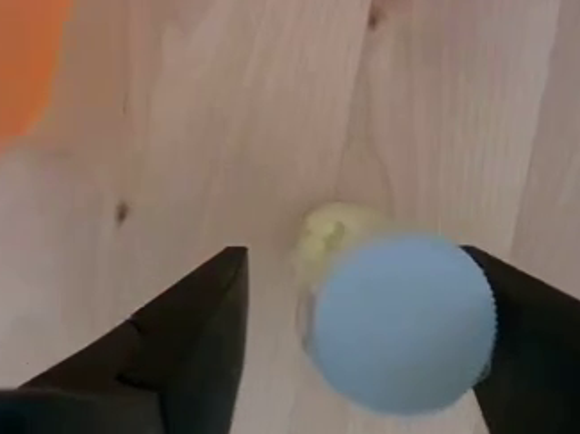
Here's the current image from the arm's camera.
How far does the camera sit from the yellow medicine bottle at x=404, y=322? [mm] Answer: Somewhere near 83 mm.
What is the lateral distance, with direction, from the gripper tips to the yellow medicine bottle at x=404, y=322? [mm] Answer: 6 mm to the right to line up with the yellow medicine bottle at x=404, y=322.
